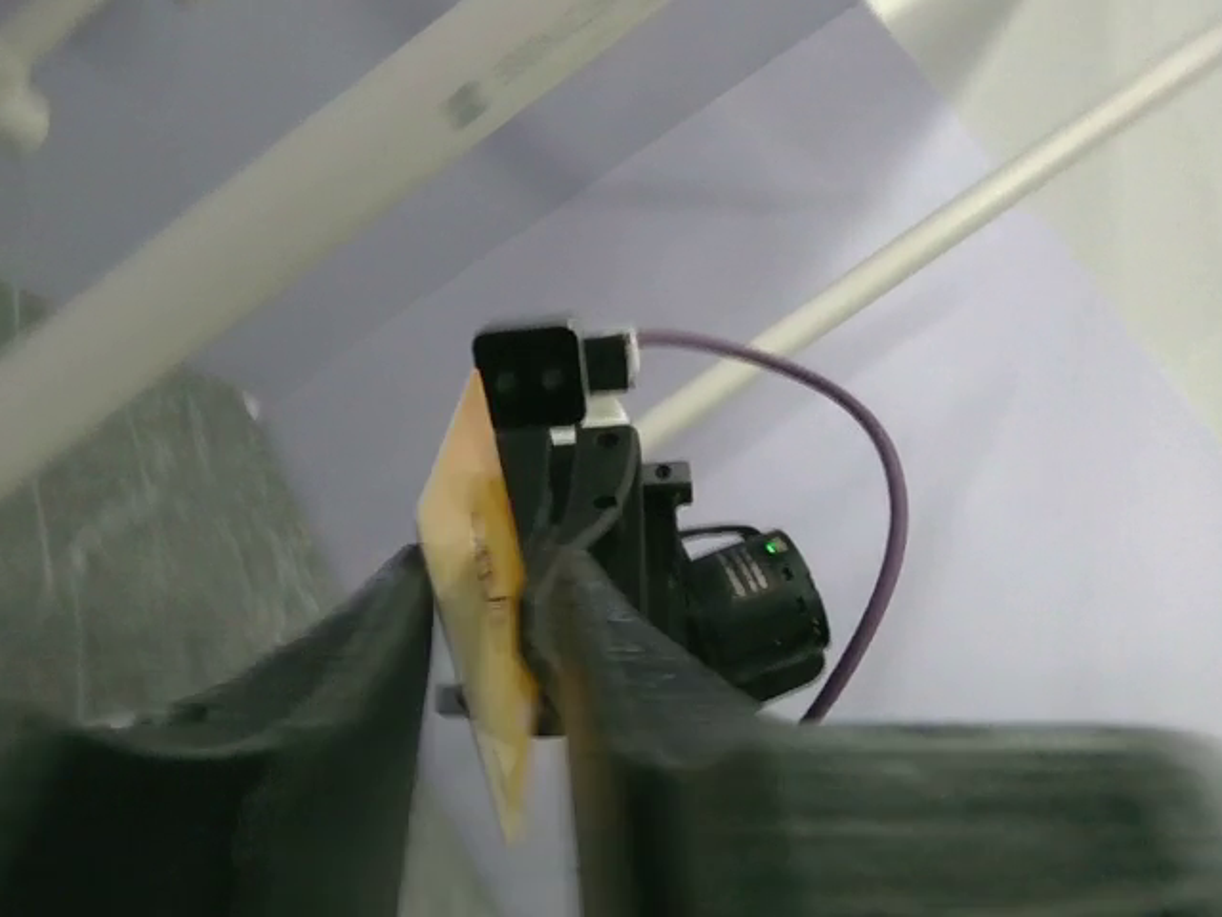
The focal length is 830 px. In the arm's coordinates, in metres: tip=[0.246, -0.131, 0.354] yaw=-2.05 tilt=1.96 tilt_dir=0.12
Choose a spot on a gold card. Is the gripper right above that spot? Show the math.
Gold card: at (466, 514)
Spot straight below the gripper: (465, 580)
Error right in the image ≈ -0.009 m
Error up in the image ≈ 0.003 m
Image right, in the arm's axes = (cos(yaw), sin(yaw)) = (cos(-2.05), sin(-2.05)) = (-0.461, -0.887)
Image up, in the arm's axes = (-sin(yaw), cos(yaw)) = (0.887, -0.461)
Move = error right × image right + error up × image up = -0.009 × (-0.461, -0.887) + 0.003 × (0.887, -0.461) = (0.007, 0.007) m
Target = tip + move = (0.246, -0.131) + (0.007, 0.007) = (0.253, -0.124) m
Length of the move = √(0.007² + 0.007²) = 0.010 m
Lined up (within 0.02 m)? 0.010 < 0.02, so yes
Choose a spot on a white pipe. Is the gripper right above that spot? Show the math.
White pipe: at (499, 48)
Spot straight below the gripper: (465, 580)
Error right in the image ≈ -0.077 m, after correcting for the viewing angle (in raw pixels, the point is right of the landing spot)
Error up in the image ≈ 0.034 m
Image right, in the arm's axes = (cos(yaw), sin(yaw)) = (cos(-2.05), sin(-2.05)) = (-0.461, -0.887)
Image up, in the arm's axes = (-sin(yaw), cos(yaw)) = (0.887, -0.461)
Move = error right × image right + error up × image up = -0.077 × (-0.461, -0.887) + 0.034 × (0.887, -0.461) = (0.066, 0.053) m
Target = tip + move = (0.246, -0.131) + (0.066, 0.053) = (0.312, -0.078) m
Length of the move = √(0.066² + 0.053²) = 0.085 m
Lined up (within 0.02 m)? 0.085 ≥ 0.02, so no
